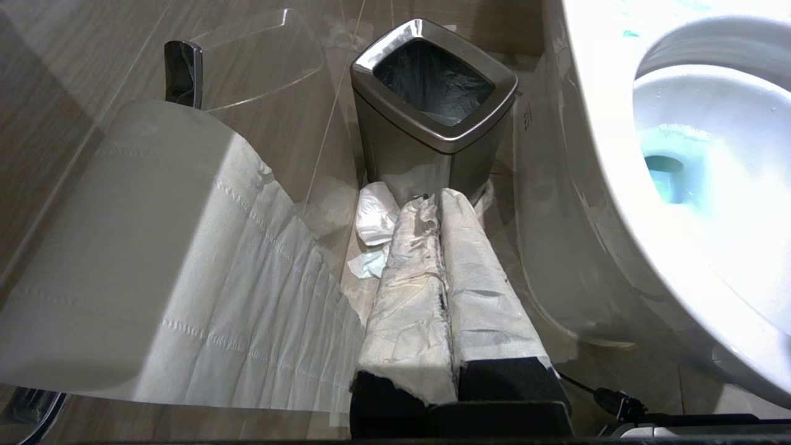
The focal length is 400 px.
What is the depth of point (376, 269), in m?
0.752
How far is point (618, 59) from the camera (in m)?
0.427
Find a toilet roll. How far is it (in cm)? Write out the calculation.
Position in the image: (177, 305)
Opposite edges: (172, 403), (206, 114)
Size in the image = sqrt((206 - 172)^2 + (403 - 114)^2) = 291 px
True size ≈ 10.2 cm
Depth = focal length * true size / size in the image = 400 * 10.2 / 291 = 14.0 cm
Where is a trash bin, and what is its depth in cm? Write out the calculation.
Position in the image: (435, 90)
Opposite edges: (390, 189), (456, 35)
Size in the image = sqrt((456 - 390)^2 + (189 - 35)^2) = 168 px
True size ≈ 29.1 cm
Depth = focal length * true size / size in the image = 400 * 29.1 / 168 = 69.3 cm
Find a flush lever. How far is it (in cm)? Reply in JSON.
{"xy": [182, 51], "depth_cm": 15.2}
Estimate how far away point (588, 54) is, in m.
0.430
